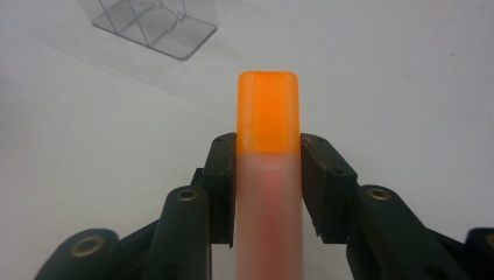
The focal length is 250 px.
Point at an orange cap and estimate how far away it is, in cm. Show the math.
Pixel: (268, 125)
Edges: (238, 112), (298, 112)
Span in the image = 298 - 238 = 60 px
Physical span ≈ 2.4 cm
Distance from the camera = focal length · physical span / span in the image = 250 · 2.4 / 60 = 10.0 cm
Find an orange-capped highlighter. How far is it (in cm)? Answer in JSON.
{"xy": [268, 202], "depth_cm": 8.8}
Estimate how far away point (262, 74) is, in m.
0.106
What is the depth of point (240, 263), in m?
0.086
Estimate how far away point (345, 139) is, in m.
0.182
